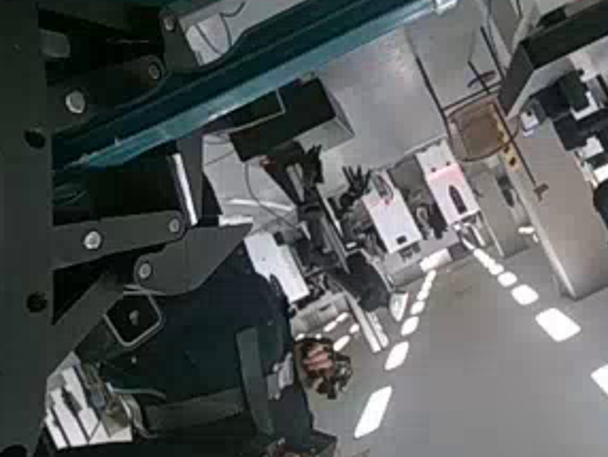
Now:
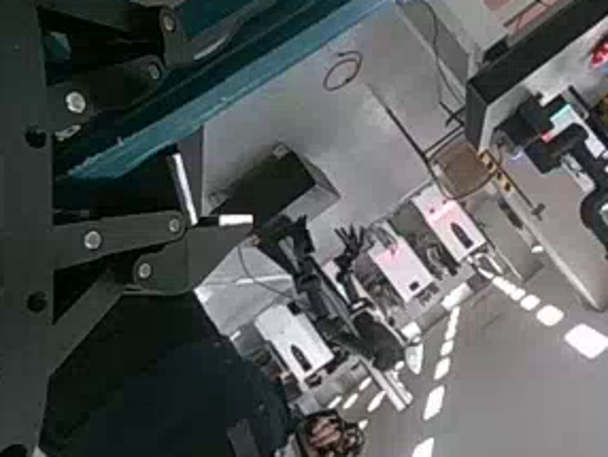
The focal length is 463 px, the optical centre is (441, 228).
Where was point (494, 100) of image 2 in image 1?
[541, 66]
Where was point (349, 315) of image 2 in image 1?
[344, 252]
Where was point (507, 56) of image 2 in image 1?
[563, 24]
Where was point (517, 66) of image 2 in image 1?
[572, 37]
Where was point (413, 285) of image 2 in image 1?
[400, 239]
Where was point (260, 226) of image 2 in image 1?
[272, 149]
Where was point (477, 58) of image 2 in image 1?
[531, 21]
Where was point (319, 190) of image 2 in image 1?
[337, 123]
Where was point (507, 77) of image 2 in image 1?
[559, 45]
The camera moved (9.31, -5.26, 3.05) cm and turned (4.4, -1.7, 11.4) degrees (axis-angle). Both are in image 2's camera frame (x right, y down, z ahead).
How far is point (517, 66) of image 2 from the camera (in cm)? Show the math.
Match in image 1: (572, 37)
Lens distortion: small
Corrected for the turn = (572, 37) rotated by (-4.4, 1.7, -11.4) degrees = (547, 53)
Shift in x = 547 − 517 = 30 px
Pixels from centre = 547 − 441 = 106 px
Depth = (focal length × move right − pixels from centre × move ahead) ÷ shift = (463 × 9.31 − 106 × 3.05) ÷ 30 = (4310.53 − 323.3) ÷ 30 = 3987.23 ÷ 30 = 132.9 cm
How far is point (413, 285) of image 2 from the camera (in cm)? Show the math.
Match in image 1: (400, 239)
Lens distortion: small
Corrected for the turn = (400, 239) rotated by (-4.4, 1.7, -11.4) degrees = (420, 281)
Shift in x = 420 − 413 = 7 px, too small to triangulate
Depth ≈ 619.9 cm
